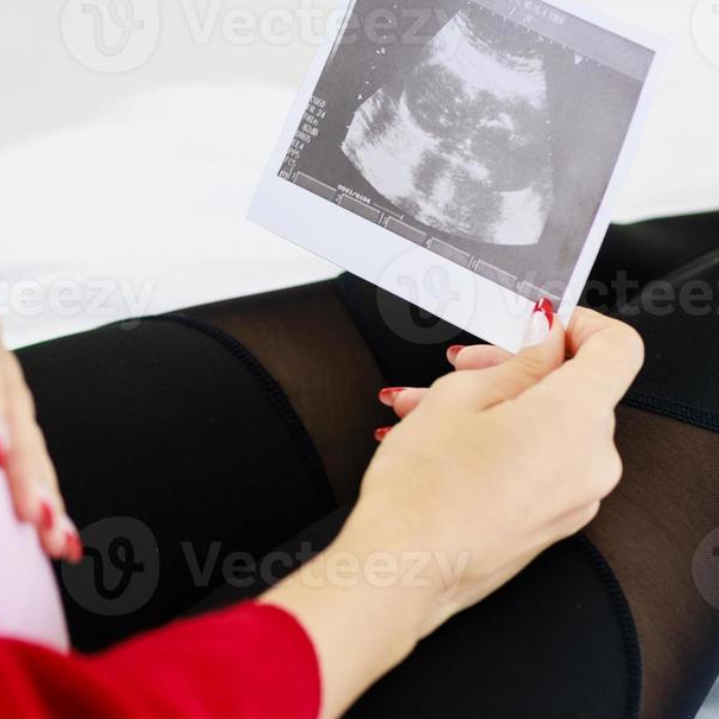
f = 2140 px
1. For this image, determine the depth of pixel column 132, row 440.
Around 62 centimetres.
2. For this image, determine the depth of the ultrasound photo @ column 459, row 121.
Around 64 centimetres.
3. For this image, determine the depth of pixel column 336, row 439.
Around 65 centimetres.
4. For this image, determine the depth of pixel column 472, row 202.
Around 64 centimetres.
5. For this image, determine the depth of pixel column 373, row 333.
Around 67 centimetres.
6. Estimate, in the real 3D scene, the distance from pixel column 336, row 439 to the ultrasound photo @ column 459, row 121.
About 10 centimetres.
